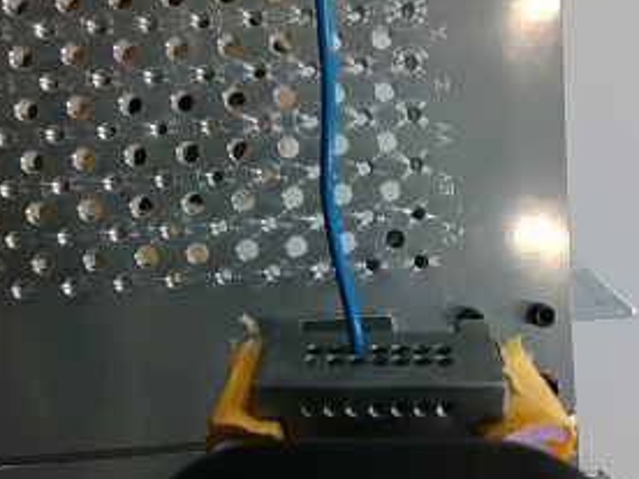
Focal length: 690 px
I want to know how far the point at [128, 466] is from the camera. A rough figure will do. -> Estimated at 29 centimetres.
please estimate depth for the point at [554, 336]
A rough figure will do. -> About 28 centimetres.
How far off is the point at [156, 373] from whoever took this picture? A rough figure will do. -> Maybe 29 centimetres.
Camera distance of the point at [445, 207]? A rough figure will do. -> It's about 28 centimetres away.
Looking at this photo, what's the depth of the point at [98, 19]? A rough figure will do. -> 28 centimetres from the camera.
From the point at [98, 19], how far is the point at [445, 207]? A rough figure will do. -> My estimate is 15 centimetres.
